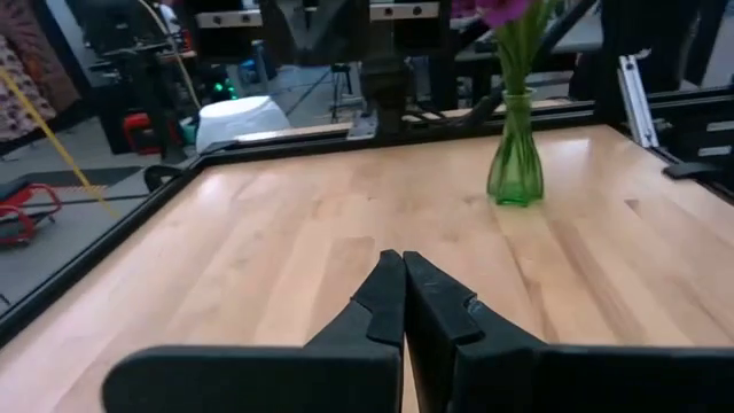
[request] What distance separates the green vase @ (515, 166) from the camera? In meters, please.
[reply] Roughly 0.43 metres.
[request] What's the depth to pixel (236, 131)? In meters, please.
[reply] About 2.27 metres.
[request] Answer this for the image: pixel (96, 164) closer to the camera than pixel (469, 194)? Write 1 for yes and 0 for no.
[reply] 0
